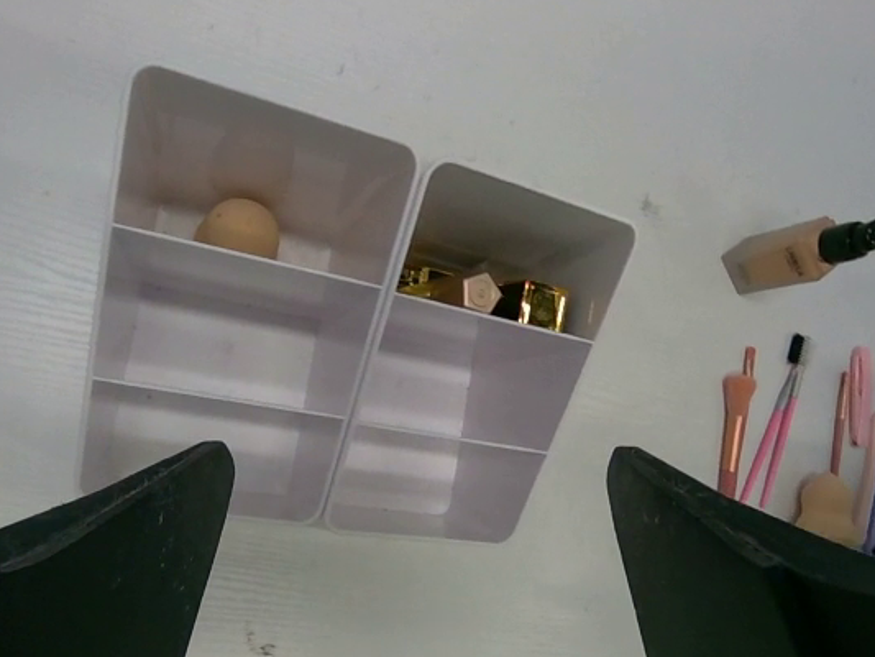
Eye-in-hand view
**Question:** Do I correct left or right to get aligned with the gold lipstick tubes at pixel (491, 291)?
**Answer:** right

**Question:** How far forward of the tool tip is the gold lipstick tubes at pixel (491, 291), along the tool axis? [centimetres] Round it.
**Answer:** 11 centimetres

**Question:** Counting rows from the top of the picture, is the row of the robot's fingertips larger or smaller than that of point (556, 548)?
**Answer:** smaller

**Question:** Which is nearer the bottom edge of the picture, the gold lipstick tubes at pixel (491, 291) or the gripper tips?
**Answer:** the gripper tips

